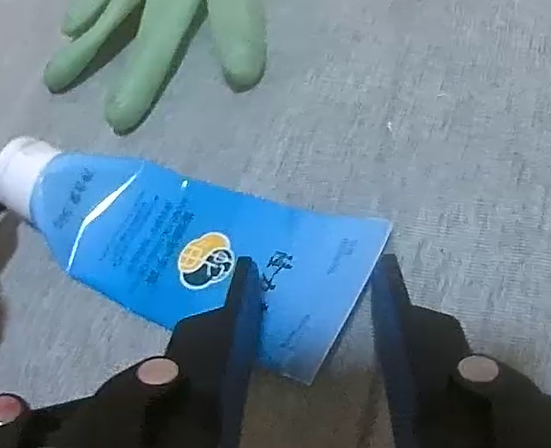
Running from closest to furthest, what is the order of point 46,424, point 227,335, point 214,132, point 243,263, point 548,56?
point 46,424 → point 227,335 → point 243,263 → point 548,56 → point 214,132

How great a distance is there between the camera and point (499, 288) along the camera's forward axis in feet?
0.398

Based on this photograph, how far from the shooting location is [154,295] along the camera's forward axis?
0.479 feet

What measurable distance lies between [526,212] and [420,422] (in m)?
0.078

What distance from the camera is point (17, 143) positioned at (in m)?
0.171

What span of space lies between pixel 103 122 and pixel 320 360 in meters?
0.134

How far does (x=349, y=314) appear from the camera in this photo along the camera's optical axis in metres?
0.132

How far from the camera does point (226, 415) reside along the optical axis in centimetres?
7.9

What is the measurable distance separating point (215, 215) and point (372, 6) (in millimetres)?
102

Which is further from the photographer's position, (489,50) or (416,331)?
(489,50)

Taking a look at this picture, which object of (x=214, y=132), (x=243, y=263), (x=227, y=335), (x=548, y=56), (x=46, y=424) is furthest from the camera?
(x=214, y=132)

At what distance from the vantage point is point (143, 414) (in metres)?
0.073

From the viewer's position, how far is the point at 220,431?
74 mm

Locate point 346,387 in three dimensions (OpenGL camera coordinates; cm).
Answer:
(1.6, -4.0, -12.4)

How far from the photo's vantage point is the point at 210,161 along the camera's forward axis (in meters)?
0.174

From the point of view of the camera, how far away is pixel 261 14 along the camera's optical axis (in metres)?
0.196

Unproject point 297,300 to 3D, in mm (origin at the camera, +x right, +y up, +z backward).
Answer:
(5, -19, -133)

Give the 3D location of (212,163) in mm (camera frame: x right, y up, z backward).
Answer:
(-21, 20, -173)

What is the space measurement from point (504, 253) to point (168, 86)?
0.140 m

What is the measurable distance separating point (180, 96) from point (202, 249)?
76 mm

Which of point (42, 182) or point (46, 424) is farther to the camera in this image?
point (42, 182)
